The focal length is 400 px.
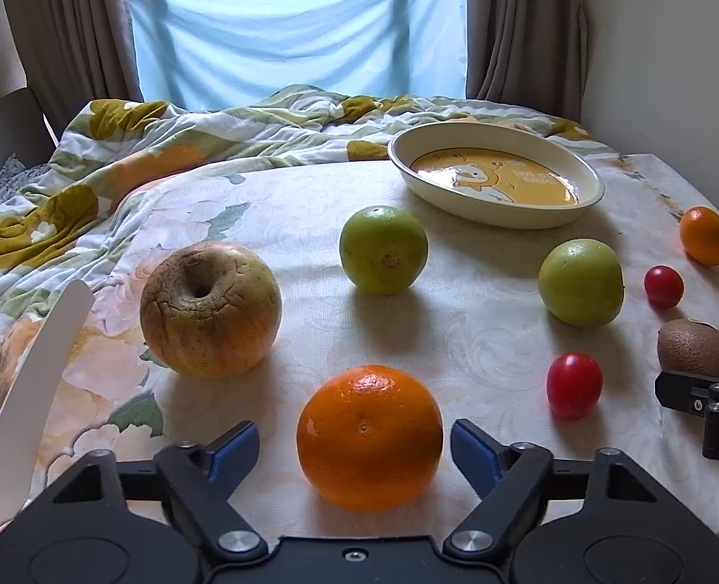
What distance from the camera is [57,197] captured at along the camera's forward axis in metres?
0.707

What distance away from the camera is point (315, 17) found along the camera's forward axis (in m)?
1.210

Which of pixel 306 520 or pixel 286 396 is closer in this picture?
pixel 306 520

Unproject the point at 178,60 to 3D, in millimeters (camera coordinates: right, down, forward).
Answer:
(-692, -930, 1237)

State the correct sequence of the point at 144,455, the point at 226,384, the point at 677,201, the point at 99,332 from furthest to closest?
1. the point at 677,201
2. the point at 99,332
3. the point at 226,384
4. the point at 144,455

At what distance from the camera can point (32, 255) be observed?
0.632 m

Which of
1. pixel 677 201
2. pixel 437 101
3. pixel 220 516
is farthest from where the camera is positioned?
pixel 437 101

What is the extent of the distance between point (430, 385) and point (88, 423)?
18.6cm

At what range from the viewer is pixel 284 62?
1310 mm

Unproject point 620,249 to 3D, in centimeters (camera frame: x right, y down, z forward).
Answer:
(21.3, -4.1, 27.1)

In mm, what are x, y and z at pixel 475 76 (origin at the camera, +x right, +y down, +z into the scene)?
(434, -828, 1293)

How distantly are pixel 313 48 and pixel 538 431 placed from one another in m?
1.525

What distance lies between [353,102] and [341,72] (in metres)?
0.394

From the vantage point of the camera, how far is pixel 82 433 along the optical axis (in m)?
0.166

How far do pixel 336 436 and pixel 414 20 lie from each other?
157.9 centimetres

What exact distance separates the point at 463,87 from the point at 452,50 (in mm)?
172

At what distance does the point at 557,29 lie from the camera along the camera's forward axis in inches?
42.62

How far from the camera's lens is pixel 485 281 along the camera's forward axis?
24.1 centimetres

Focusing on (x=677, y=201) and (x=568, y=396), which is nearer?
(x=568, y=396)

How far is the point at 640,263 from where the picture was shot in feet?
0.846

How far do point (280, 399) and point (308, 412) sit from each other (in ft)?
0.162

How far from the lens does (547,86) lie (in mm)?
1242

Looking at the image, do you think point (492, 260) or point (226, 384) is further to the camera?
point (492, 260)
